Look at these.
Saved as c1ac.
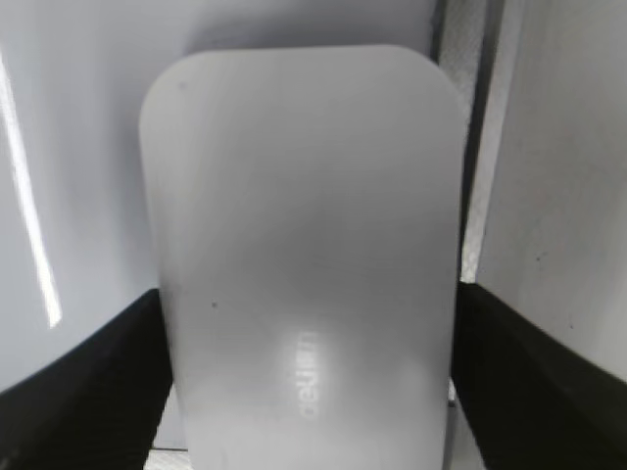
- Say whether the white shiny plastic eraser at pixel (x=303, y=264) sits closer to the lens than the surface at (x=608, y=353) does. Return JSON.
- {"answer": true}
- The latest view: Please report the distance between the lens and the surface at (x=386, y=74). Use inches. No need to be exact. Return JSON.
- {"answer_in": 3}
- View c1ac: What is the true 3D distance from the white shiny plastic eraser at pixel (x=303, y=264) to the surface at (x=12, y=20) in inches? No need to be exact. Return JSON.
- {"answer_in": 4}
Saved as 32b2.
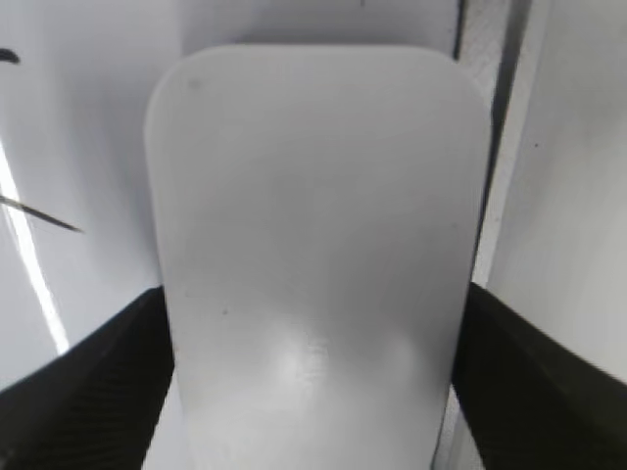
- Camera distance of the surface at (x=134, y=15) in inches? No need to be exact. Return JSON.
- {"answer_in": 4}
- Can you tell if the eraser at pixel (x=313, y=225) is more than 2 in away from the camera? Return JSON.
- {"answer": true}
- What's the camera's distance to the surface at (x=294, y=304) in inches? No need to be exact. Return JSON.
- {"answer_in": 4}
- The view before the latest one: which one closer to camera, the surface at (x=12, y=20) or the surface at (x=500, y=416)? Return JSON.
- {"answer": "surface at (x=500, y=416)"}
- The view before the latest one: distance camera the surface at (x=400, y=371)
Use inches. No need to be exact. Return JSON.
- {"answer_in": 4}
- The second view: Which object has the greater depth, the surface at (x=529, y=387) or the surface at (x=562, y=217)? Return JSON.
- {"answer": "surface at (x=562, y=217)"}
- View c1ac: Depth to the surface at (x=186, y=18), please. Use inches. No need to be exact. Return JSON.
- {"answer_in": 4}
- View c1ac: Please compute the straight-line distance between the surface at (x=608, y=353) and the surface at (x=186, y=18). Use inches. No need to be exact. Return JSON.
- {"answer_in": 6}
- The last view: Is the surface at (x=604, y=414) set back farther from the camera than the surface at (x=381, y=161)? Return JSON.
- {"answer": false}
